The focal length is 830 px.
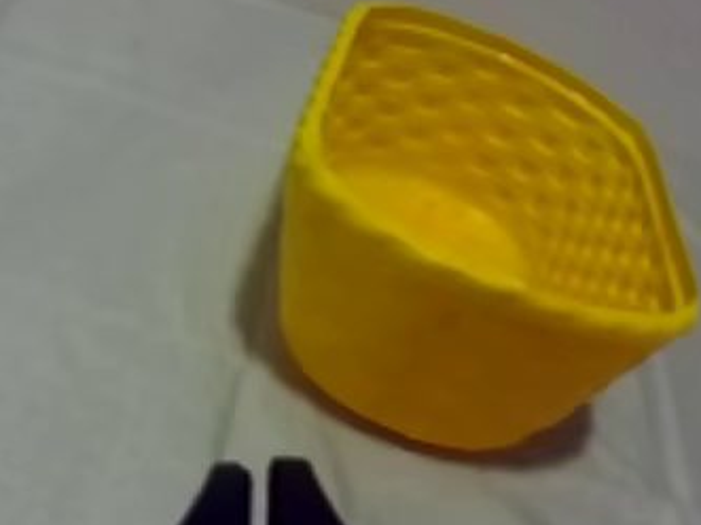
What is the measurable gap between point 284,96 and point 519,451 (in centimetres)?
27.6

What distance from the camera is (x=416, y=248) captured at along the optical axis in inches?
10.83

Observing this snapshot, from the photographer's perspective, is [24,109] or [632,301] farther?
[24,109]

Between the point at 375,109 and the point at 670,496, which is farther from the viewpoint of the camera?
the point at 375,109

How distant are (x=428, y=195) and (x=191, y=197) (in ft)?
0.479

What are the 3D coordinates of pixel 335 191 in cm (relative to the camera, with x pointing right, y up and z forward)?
(-0.5, 2.4, 28.5)

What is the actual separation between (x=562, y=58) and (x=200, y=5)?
29.4cm

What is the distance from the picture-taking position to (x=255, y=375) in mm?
354

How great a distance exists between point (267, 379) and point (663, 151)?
18.80 inches

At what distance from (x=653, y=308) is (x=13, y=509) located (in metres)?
0.285

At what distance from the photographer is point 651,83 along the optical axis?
66.1cm

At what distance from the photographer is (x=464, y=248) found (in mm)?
473

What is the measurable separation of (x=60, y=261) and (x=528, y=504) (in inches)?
9.44

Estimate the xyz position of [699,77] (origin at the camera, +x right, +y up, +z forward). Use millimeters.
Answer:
(302, 161, 654)

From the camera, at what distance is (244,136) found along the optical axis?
0.479 meters

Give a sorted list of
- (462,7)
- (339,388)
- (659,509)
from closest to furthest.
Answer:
(339,388) → (659,509) → (462,7)

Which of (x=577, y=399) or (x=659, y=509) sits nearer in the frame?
(x=577, y=399)

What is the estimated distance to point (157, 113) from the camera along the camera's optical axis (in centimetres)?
46.8

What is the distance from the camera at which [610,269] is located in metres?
0.409

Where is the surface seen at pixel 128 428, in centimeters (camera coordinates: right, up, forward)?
(-8.7, -6.5, 31.1)

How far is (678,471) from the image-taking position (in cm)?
40.3

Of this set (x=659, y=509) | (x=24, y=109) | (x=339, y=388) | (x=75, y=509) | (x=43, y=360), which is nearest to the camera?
(x=75, y=509)

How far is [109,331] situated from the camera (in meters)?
0.342
